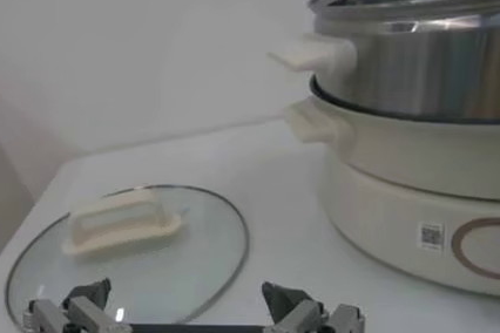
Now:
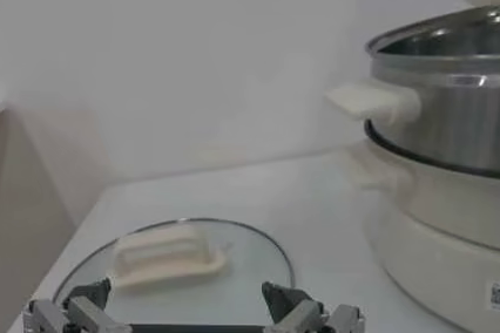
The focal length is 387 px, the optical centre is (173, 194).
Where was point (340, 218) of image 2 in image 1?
[293, 178]
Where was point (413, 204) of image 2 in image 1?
[354, 155]
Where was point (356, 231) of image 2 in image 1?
[307, 189]
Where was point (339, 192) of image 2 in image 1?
[292, 154]
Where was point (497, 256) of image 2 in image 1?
[426, 197]
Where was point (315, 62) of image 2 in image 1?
[267, 27]
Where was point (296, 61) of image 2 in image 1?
[249, 26]
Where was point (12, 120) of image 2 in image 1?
out of view
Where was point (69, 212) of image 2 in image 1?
[28, 189]
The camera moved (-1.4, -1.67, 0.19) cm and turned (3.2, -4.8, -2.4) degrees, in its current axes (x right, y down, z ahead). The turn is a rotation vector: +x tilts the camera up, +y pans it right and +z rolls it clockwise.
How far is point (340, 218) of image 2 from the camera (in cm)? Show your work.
In image 1: (293, 178)
Lens distortion: small
Without the rotation = (293, 178) rotated by (-3.2, 4.8, 2.4) degrees = (330, 205)
Parallax in y = 205 - 218 = -13 px
Pixels from centre = 205 - 194 = 11 px
Depth = (focal length · move down - pixels from centre · move ahead) / parallax = (387 · (-1.67) - 11 · 0.19) / (-13) = (-646.29 - 2.09) / (-13) = -648.38 / (-13) = 49.9 cm
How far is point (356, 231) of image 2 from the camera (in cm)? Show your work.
In image 1: (307, 189)
Lens distortion: small
Without the rotation = (307, 189) rotated by (-3.2, 4.8, 2.4) degrees = (344, 217)
Parallax in y = 217 - 231 = -14 px
Pixels from centre = 217 - 194 = 23 px
Depth = (focal length · move down - pixels from centre · move ahead) / parallax = (387 · (-1.67) - 23 · 0.19) / (-14) = (-646.29 - 4.37) / (-14) = -650.66 / (-14) = 46.5 cm
